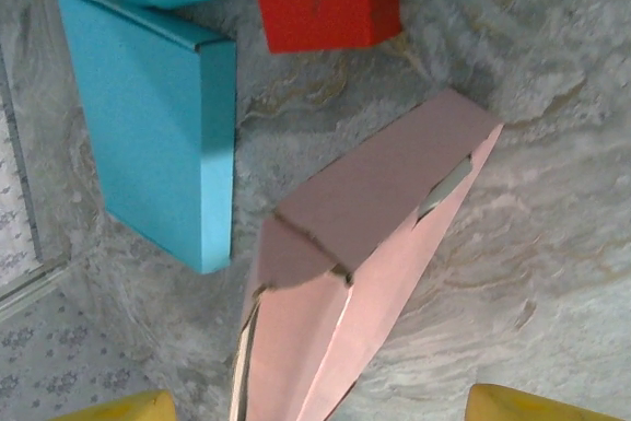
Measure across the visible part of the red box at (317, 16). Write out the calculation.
Real size ≈ 6.5 cm
Edges: (262, 19), (399, 14)
Size in the image = √((399 − 262)² + (19 − 14)²) = 137 px
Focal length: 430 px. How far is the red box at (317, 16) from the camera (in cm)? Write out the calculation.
Distance = focal length × real size ÷ size in the image = 430 × 6.5 ÷ 137 = 20.4 cm
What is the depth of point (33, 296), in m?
0.790
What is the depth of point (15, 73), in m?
0.437
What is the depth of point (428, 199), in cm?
14.6
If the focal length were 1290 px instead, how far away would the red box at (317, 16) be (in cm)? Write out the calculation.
Distance = focal length × real size ÷ size in the image = 1290 × 6.5 ÷ 137 = 61.2 cm
